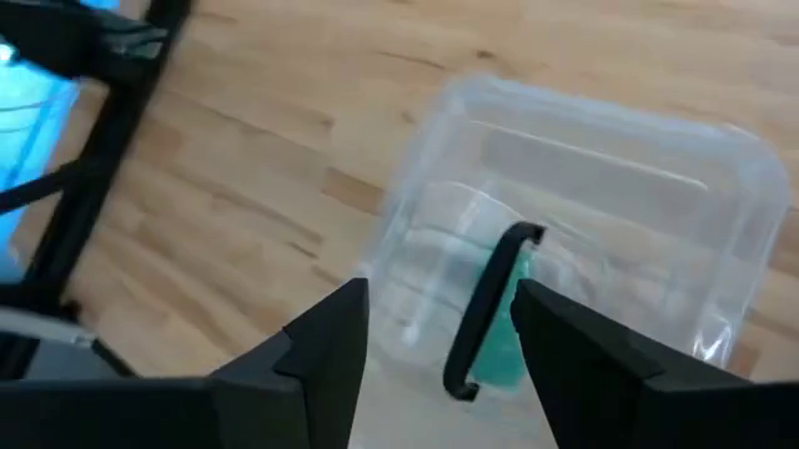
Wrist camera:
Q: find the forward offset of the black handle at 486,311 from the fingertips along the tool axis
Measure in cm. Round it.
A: 7 centimeters
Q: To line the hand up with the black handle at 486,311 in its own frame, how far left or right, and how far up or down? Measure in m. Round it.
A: Right by 0.03 meters, down by 0.05 meters
